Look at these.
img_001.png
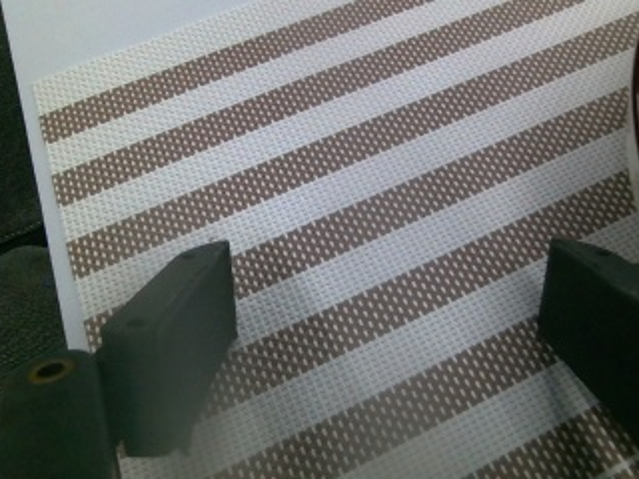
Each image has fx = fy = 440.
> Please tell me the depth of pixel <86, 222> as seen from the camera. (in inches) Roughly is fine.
5 inches
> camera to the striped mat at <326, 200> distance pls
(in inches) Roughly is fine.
5 inches
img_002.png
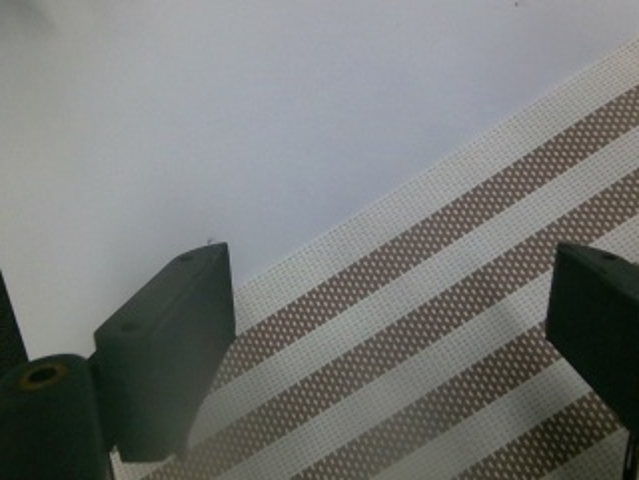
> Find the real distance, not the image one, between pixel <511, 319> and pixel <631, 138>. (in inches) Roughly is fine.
3 inches
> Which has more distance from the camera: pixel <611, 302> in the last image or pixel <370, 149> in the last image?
pixel <370, 149> in the last image
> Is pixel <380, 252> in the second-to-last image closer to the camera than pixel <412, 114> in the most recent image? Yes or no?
yes
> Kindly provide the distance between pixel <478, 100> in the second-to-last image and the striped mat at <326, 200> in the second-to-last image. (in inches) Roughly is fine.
2 inches
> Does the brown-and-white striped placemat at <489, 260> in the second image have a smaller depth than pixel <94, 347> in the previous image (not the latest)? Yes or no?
no
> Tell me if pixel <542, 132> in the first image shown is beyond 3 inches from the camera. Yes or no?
yes
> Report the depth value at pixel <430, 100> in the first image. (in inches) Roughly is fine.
5 inches
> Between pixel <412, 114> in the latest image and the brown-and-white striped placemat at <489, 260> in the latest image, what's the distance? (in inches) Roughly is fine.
2 inches
